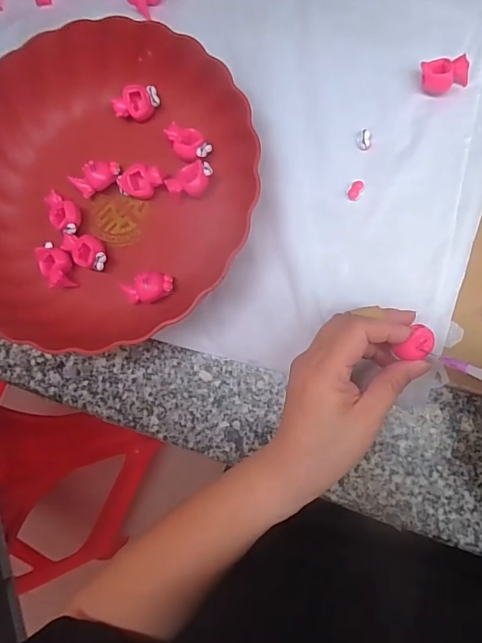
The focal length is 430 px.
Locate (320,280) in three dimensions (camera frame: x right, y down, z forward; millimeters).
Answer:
(59, -30, 313)

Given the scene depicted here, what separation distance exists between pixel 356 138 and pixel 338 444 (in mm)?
225

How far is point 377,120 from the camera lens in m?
0.320

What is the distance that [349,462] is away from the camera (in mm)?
253

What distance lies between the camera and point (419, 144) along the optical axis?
30.9 cm

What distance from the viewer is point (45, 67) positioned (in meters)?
0.359

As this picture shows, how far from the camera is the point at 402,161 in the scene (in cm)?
31.1

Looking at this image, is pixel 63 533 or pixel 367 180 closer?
pixel 367 180

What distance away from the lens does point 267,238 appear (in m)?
0.326

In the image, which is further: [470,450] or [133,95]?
[133,95]

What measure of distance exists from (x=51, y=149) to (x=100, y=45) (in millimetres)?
93

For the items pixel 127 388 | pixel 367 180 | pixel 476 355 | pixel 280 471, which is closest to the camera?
pixel 280 471

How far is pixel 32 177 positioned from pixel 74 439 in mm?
543

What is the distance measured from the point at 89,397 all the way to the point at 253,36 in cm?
32.1

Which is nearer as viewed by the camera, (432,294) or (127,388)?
(432,294)

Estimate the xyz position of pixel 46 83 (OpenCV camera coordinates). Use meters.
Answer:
(-0.153, -0.190, 0.365)

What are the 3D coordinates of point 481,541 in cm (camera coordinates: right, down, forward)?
(16.5, 15.0, 28.0)

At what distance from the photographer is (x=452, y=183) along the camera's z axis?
0.974 ft

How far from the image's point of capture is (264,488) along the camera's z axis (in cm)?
26.5

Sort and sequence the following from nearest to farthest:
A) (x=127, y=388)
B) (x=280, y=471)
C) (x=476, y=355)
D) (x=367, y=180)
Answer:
(x=280, y=471)
(x=476, y=355)
(x=367, y=180)
(x=127, y=388)

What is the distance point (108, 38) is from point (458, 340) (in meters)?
0.349

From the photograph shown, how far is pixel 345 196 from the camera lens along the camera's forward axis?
0.316 m

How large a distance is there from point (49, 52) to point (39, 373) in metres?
0.252
